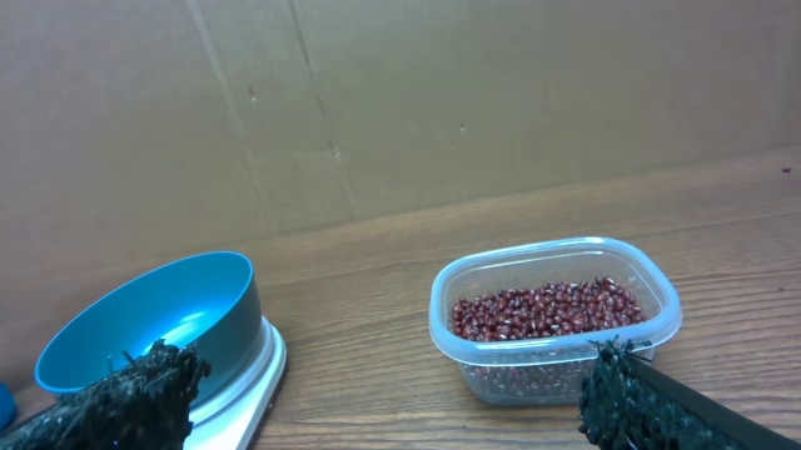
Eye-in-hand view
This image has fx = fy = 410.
How far ahead of the fingertips is the white scale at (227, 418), measured along the gripper's pointing direction? Answer in a sentence.
=> For the fingertips to be even with the white scale, the arm must advance 14.8 cm.
Which way is the blue bowl at (190, 301) from the fingertips, left or right, and how far? Answer in a sentence.
=> The off-center distance of the blue bowl at (190, 301) from the gripper centerline is 21.0 cm left.
Looking down the gripper's axis, how far ahead of the tips is the blue bowl at (190, 301)? Answer in a sentence.
=> The fingertips would draw level with the blue bowl at (190, 301) after a forward move of 26.4 cm.
Determine the left-right offset of the white scale from the fingertips. Answer in a sentence.
=> Centering the tool tip on the white scale calls for a sideways translation of 13.3 cm left.
How much do I need to move up or down, in my own frame, to center the gripper on the white scale? Answer in a sentence.
=> To line the gripper up with the white scale in its own frame, it must move 19.6 cm down.
